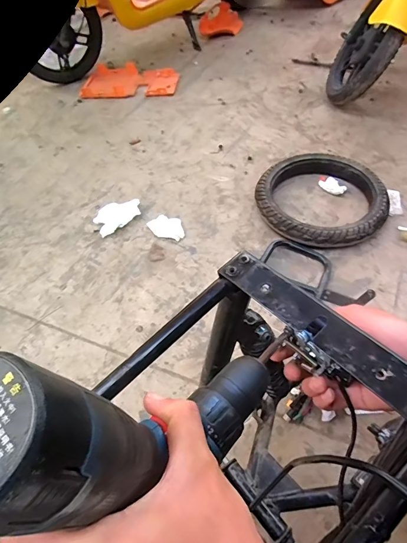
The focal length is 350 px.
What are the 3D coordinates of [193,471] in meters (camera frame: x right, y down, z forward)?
(-0.005, 0.102, 0.179)

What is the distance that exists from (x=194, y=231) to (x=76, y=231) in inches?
13.85

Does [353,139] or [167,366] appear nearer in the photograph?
[167,366]

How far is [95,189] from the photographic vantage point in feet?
3.765

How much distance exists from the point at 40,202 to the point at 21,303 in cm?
37.7

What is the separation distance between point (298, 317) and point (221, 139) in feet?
3.569

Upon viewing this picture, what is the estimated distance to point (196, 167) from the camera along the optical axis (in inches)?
45.99

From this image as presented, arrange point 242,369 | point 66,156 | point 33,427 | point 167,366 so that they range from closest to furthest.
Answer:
point 33,427 → point 242,369 → point 167,366 → point 66,156

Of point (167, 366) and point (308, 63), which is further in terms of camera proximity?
point (308, 63)

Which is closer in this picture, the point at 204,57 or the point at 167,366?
the point at 167,366

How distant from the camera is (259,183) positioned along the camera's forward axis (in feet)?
3.366

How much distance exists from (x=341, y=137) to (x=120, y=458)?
51.16 inches

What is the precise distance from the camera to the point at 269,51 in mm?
1638

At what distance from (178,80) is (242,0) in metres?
0.806

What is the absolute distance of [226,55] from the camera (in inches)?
64.82

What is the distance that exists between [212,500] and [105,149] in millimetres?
1279

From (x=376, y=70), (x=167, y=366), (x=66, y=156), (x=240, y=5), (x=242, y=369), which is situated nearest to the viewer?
(x=242, y=369)

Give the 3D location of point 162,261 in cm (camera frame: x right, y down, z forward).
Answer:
(-11.1, -2.8, 94.6)

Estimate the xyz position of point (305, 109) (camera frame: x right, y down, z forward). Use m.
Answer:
(0.390, -0.620, 1.343)

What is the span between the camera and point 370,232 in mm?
910

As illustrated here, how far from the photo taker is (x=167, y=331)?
0.335 m

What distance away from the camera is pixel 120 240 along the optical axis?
100.2cm

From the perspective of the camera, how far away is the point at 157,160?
3.963ft
